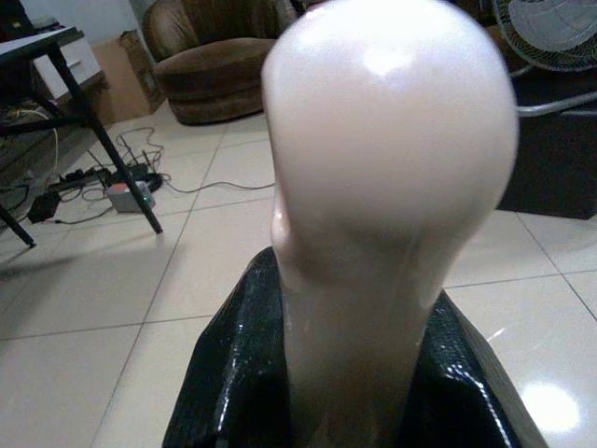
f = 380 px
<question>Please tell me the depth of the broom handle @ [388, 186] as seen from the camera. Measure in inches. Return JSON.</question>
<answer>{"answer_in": 2.3}</answer>
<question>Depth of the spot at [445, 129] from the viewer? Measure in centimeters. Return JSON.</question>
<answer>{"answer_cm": 5.5}</answer>
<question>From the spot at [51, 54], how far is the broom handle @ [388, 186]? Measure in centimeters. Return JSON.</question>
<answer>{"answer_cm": 112.6}</answer>
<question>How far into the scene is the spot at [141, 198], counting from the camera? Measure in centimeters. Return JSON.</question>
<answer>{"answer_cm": 120.5}</answer>
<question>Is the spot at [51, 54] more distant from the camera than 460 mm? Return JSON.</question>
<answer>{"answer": true}</answer>
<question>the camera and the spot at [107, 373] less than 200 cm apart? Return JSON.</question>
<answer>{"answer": true}</answer>
